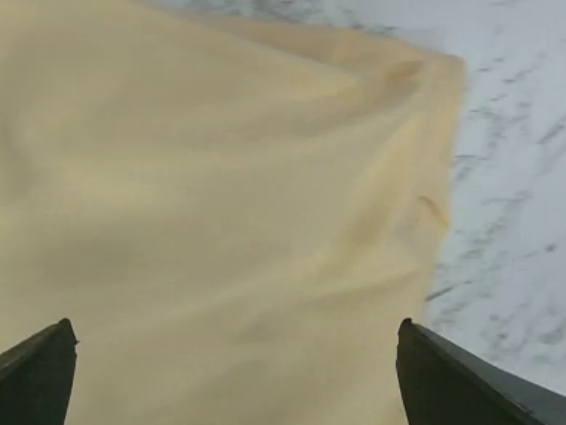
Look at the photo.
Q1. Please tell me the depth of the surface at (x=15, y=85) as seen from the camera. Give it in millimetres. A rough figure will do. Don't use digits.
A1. two hundred twenty millimetres

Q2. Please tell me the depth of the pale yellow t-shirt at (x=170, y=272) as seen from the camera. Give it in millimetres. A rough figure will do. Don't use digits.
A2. two hundred sixty-three millimetres

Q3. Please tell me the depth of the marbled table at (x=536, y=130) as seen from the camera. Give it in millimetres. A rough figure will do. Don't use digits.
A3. three hundred eighty-eight millimetres

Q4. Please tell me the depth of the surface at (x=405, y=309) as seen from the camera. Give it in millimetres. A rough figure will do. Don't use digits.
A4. three hundred forty-four millimetres

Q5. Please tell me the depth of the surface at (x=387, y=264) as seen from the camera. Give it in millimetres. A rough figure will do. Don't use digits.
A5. three hundred thirty-four millimetres

